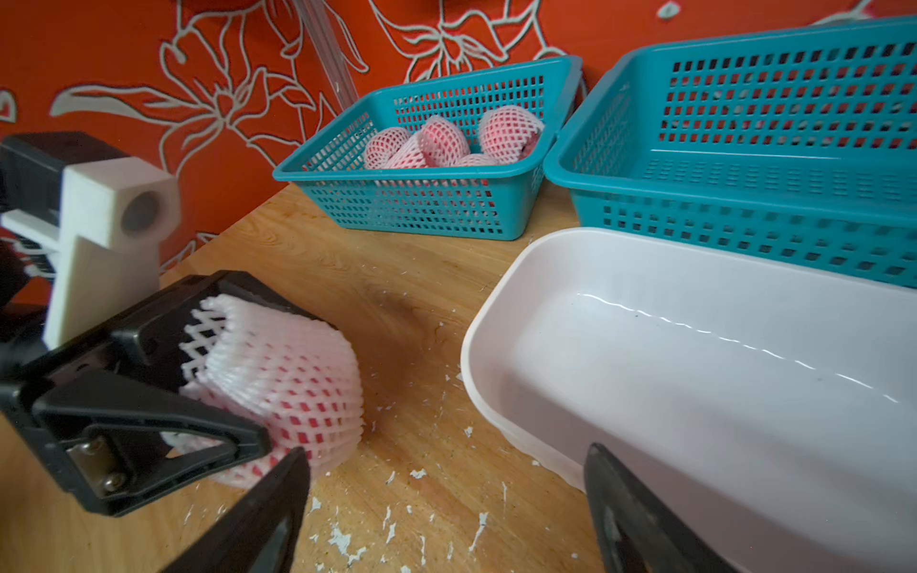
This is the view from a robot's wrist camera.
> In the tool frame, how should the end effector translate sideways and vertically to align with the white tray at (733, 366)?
The gripper should go 192 millimeters to the right and 59 millimeters down.
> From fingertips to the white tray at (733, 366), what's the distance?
That's about 229 millimeters.
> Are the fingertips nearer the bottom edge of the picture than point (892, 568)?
No.
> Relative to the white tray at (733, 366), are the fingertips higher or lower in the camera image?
The fingertips are lower in the camera image.
